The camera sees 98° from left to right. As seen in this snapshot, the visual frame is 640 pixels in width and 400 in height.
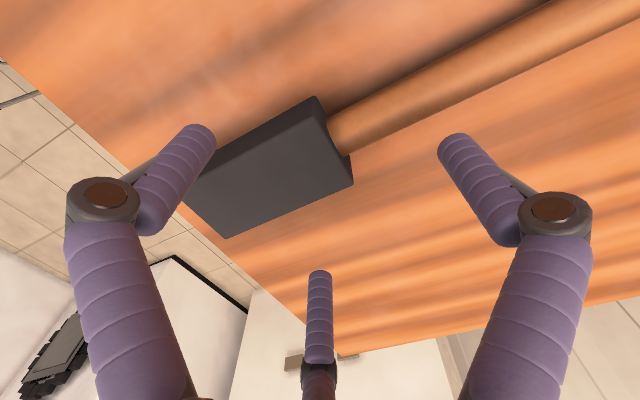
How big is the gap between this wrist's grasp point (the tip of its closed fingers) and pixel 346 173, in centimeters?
2.2

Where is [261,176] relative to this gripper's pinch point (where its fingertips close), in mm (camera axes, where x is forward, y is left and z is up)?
(15, 32, 12)

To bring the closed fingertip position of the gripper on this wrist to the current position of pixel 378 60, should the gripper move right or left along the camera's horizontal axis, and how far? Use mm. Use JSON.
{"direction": "right", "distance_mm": 27}

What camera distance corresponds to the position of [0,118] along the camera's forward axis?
1.115 m

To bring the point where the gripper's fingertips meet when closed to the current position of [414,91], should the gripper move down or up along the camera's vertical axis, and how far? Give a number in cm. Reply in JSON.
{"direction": "up", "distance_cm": 4.8}

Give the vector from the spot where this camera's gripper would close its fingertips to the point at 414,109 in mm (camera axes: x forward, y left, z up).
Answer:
(-2, -41, 41)

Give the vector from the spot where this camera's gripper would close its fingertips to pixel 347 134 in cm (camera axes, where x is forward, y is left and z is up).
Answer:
(0.7, -1.1, 3.1)

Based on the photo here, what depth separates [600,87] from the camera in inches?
5.67

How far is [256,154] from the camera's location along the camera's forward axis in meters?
0.137

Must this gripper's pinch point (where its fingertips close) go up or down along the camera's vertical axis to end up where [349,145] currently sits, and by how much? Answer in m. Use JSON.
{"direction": "up", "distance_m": 0.027}

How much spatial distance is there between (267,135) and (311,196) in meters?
0.040

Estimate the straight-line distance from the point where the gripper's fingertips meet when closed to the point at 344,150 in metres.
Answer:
0.030

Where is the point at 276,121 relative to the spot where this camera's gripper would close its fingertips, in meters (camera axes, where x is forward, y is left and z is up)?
(0.017, 0.025, 0.040)

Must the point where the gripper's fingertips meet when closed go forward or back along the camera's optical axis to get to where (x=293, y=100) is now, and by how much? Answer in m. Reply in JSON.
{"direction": "forward", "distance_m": 0.020}

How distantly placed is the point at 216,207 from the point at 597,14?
0.187 metres

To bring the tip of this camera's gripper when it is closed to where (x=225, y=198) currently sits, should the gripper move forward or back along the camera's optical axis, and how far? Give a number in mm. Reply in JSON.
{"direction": "forward", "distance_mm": 25}

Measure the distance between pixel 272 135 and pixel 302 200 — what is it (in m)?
0.040

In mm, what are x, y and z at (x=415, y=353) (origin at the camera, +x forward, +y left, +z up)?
(1128, -384, -617)

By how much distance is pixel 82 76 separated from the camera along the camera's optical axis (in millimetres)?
144

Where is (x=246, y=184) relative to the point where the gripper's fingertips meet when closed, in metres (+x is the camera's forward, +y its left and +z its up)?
(0.018, 0.041, 0.008)
